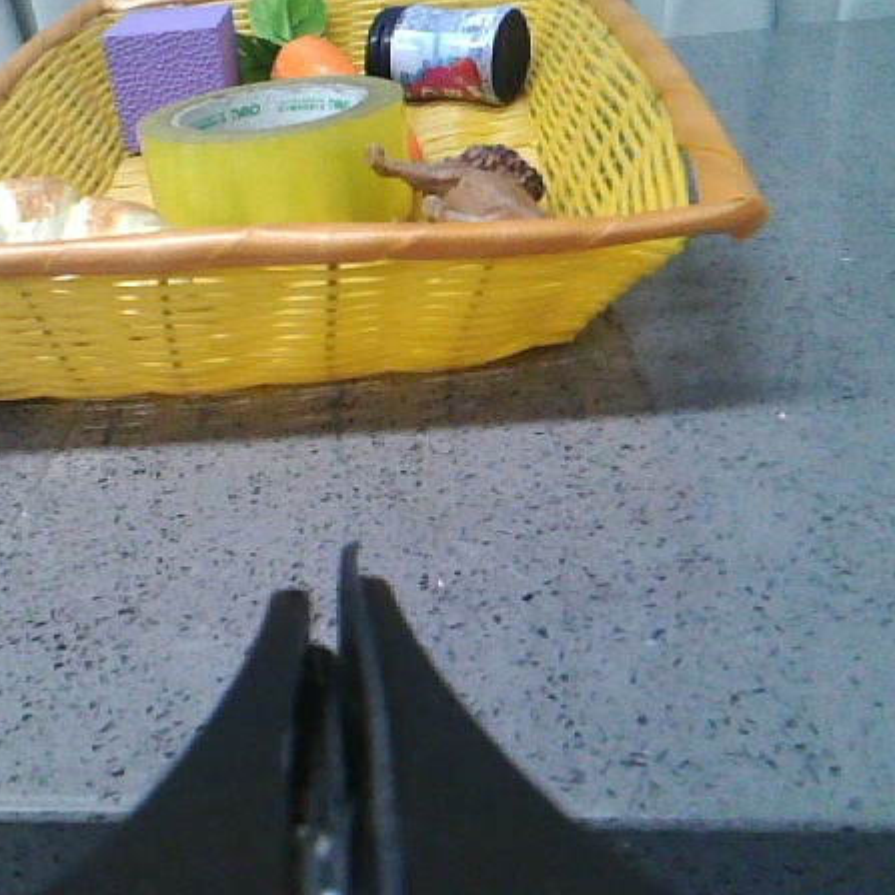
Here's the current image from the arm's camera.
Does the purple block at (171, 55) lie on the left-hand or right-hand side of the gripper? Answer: Left.
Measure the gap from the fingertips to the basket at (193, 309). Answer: 173 millimetres.
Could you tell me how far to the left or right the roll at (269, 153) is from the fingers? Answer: 22 millimetres left.
